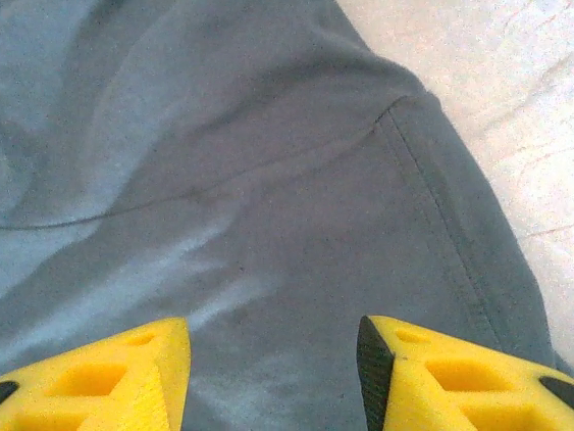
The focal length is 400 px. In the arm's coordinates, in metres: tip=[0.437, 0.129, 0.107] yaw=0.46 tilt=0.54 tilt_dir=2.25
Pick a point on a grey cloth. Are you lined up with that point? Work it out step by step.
Grey cloth: at (196, 149)
Going straight down, the gripper lands at: (298, 279)
Gap right in the picture ~ -0.046 m
Gap up in the picture ~ 0.060 m
Picture right, in the arm's axes = (cos(yaw), sin(yaw)) = (cos(0.46), sin(0.46)) = (0.896, 0.444)
Picture up, in the arm's axes = (-sin(yaw), cos(yaw)) = (-0.444, 0.896)
Move = gap right * picture right + gap up * picture up = -0.046 * (0.896, 0.444) + 0.060 * (-0.444, 0.896) = (-0.068, 0.033) m
Target = tip + move = (0.437, 0.129) + (-0.068, 0.033) = (0.369, 0.162) m
Distance to move = sqrt((-0.068)**2 + 0.033**2) = 0.076 m
Lined up (within 0.02 m)? 0.076 >= 0.02, so no
